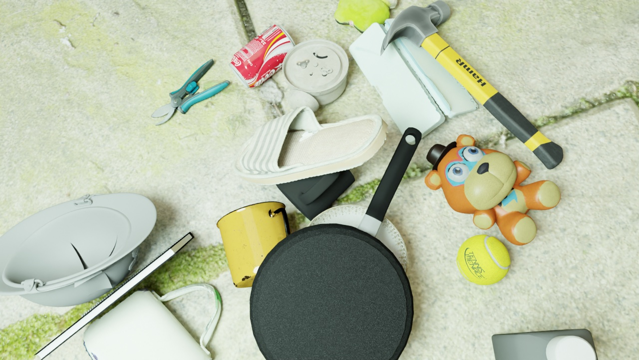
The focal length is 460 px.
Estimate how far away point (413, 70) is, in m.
0.683
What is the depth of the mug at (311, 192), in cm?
65.0
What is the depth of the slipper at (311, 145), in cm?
63.6
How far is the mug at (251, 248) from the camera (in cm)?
63.2
